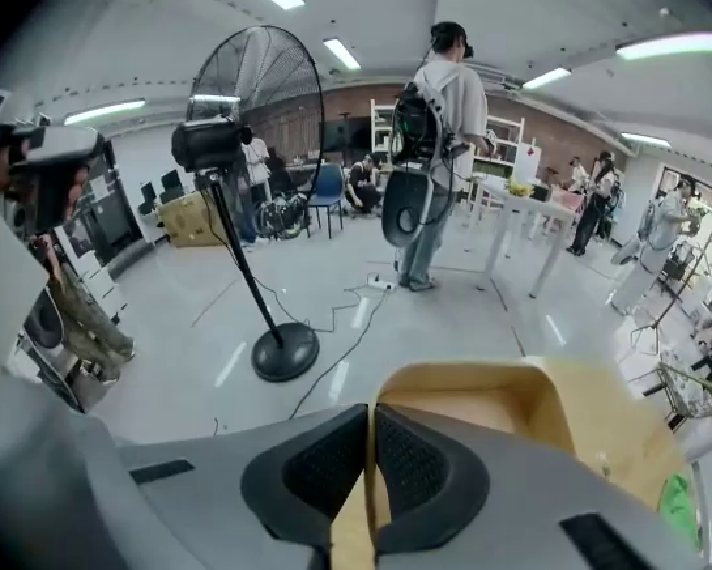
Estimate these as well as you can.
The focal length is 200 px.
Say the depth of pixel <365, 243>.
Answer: 228.8cm
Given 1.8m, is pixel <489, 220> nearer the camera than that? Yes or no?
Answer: No
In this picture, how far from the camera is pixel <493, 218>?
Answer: 294.8cm
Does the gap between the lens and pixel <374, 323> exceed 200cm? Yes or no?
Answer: No
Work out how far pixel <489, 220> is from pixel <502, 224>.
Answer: 224.9cm
